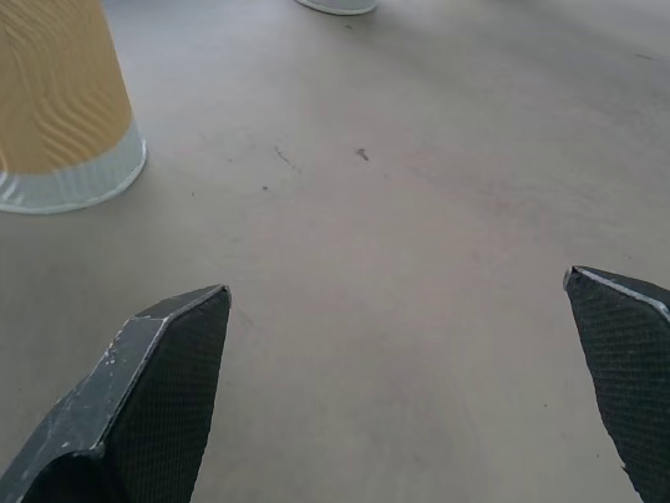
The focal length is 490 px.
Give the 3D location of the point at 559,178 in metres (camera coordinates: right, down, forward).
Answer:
(0.110, -0.036, 0.238)

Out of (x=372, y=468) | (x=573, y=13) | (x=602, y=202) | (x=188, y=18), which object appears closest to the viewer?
(x=372, y=468)

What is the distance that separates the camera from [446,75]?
11.36 inches

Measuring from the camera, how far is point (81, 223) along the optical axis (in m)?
0.166

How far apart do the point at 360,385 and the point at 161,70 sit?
180 millimetres

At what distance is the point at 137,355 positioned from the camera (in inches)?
2.68

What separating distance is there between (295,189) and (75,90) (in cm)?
8.1

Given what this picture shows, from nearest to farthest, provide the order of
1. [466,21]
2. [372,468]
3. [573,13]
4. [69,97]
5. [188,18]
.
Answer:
[372,468] < [69,97] < [188,18] < [466,21] < [573,13]

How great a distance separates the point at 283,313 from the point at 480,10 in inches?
12.25

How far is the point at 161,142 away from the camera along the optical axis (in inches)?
7.99

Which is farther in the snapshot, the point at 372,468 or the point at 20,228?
the point at 20,228

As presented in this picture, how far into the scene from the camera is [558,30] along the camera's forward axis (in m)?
0.363

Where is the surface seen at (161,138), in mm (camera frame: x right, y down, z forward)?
(-70, -46, 204)

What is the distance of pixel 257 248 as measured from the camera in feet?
0.569

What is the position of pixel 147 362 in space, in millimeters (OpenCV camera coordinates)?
(-25, 15, 67)

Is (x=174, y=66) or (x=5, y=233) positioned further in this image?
(x=174, y=66)

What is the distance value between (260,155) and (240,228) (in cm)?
4.4

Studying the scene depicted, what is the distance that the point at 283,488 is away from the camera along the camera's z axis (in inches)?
4.73

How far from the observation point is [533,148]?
0.252 m

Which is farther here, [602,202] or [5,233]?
[602,202]

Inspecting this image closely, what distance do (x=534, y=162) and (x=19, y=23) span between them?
215 millimetres

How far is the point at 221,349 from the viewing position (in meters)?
0.095

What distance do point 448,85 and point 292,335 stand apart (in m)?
0.194
